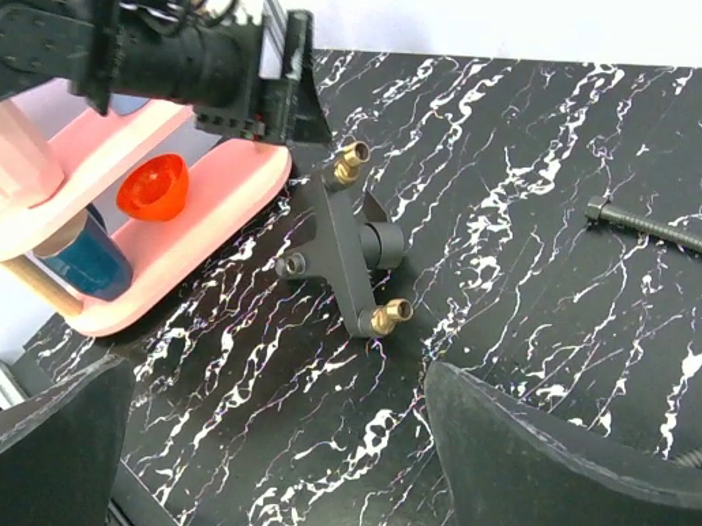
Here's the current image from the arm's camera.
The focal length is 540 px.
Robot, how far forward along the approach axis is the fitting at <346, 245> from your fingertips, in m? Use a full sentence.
Moving straight along its axis, the tool tip reaches the level of the fitting at <346, 245> after 0.292 m.

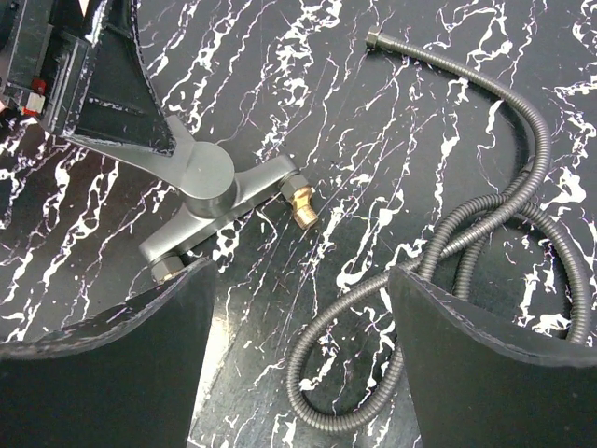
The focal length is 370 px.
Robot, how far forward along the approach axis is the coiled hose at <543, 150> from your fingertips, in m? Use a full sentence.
Moving straight along its axis, the tool tip reaches the level of the coiled hose at <543, 150> after 0.196 m.

